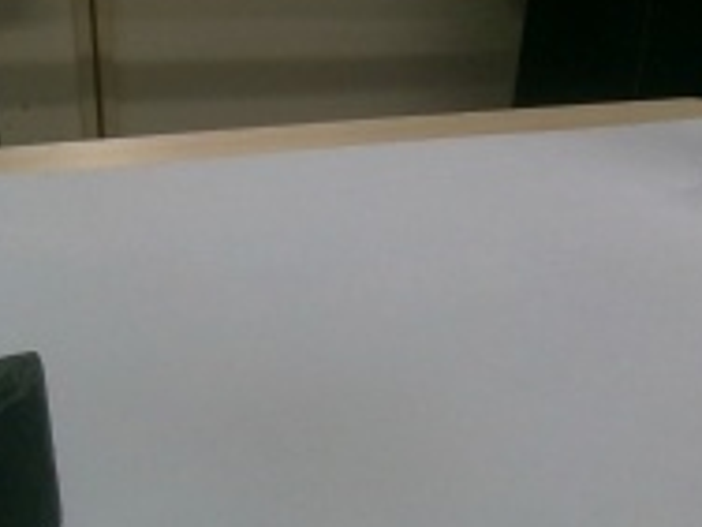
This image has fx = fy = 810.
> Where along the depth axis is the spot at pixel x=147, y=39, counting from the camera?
150.9 cm
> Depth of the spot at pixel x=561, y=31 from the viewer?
146.4 cm
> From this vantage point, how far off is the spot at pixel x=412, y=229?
39.1 cm
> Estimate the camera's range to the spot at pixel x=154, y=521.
21.5 cm
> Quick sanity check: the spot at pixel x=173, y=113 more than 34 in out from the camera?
yes
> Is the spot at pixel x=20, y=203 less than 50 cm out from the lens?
yes
